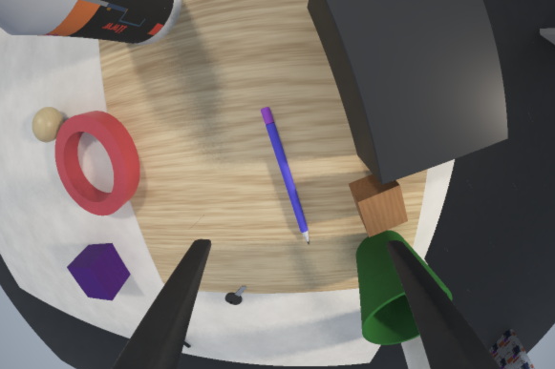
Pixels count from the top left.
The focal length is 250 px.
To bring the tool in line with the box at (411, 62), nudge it right.
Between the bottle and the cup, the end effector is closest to the cup.
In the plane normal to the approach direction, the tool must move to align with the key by 61mm to the left and 178mm down.
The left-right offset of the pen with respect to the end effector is 5mm to the left.
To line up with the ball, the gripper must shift left.
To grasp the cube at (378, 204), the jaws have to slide right.
